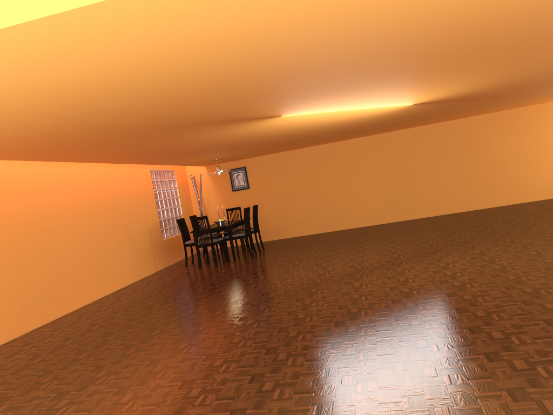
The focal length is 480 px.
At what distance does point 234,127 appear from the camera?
4.87 m

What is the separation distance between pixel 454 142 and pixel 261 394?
24.8 ft

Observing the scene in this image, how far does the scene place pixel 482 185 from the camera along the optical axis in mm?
8855

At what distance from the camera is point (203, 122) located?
4.23 meters

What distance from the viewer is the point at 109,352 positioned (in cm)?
370

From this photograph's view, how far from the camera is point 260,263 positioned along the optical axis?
270 inches

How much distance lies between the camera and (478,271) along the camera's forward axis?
4.26m

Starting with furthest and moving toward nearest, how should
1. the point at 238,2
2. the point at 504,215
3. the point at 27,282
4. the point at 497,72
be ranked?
the point at 504,215 → the point at 27,282 → the point at 497,72 → the point at 238,2

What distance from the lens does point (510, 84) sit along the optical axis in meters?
5.24

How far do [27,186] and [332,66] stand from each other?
154 inches

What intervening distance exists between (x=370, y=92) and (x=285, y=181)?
5439mm

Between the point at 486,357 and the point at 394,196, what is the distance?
6.90 m

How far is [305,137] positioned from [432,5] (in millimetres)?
5192

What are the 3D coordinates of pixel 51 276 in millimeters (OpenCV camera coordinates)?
(-2551, 781, 5431)

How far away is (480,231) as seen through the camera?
643 cm

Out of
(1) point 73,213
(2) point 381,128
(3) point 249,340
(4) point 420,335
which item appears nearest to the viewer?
(4) point 420,335

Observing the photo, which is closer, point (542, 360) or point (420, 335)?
point (542, 360)

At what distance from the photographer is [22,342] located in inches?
178

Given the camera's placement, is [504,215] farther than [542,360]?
Yes

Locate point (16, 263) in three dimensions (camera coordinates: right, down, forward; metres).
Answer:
(-2.68, 0.58, 4.94)

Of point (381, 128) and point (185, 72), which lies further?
point (381, 128)

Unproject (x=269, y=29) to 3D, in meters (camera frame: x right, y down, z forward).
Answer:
(-0.03, -0.77, 2.07)

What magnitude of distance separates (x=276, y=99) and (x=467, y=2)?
180 cm
